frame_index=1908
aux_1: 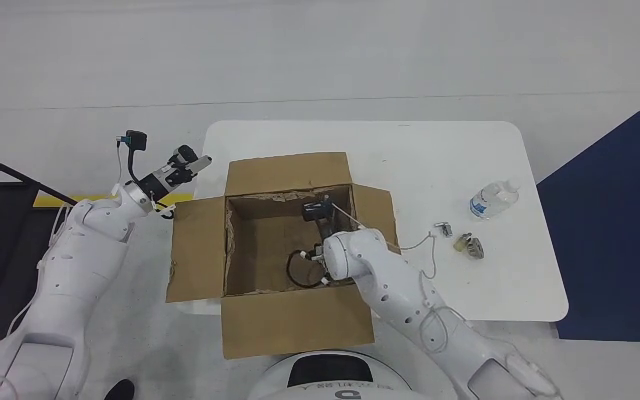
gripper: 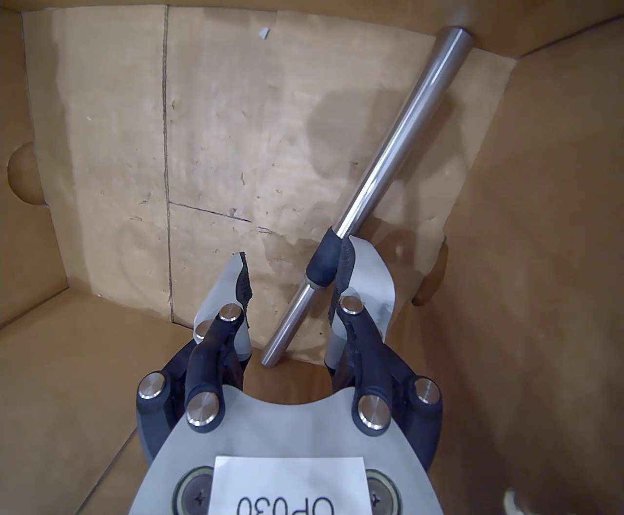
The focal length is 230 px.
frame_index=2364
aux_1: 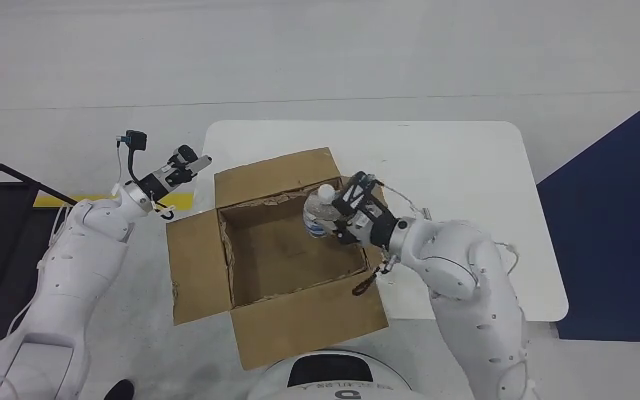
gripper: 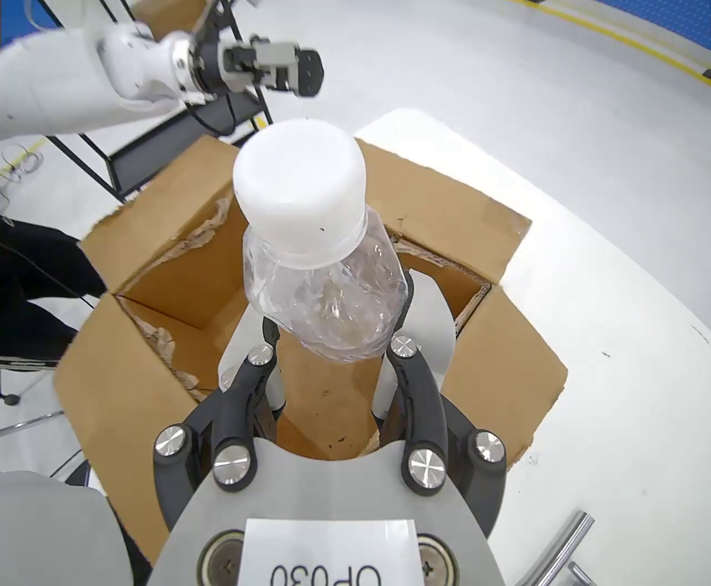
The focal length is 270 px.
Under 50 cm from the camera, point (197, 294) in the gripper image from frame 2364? yes
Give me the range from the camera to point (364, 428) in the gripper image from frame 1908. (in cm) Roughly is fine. 7
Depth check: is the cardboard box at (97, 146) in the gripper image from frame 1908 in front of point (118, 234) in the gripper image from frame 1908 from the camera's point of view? yes
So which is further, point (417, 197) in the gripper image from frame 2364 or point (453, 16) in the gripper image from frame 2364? point (453, 16) in the gripper image from frame 2364
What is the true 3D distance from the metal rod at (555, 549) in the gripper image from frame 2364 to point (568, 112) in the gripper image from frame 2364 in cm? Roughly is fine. 191
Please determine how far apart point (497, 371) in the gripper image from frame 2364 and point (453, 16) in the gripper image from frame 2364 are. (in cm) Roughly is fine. 283
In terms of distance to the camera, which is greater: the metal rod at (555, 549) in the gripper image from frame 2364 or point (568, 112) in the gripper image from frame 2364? point (568, 112) in the gripper image from frame 2364
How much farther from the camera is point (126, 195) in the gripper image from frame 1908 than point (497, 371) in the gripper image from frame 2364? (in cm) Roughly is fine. 28
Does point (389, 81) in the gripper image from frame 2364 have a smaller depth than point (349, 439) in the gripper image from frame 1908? no
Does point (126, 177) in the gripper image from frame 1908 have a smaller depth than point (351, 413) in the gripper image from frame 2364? no
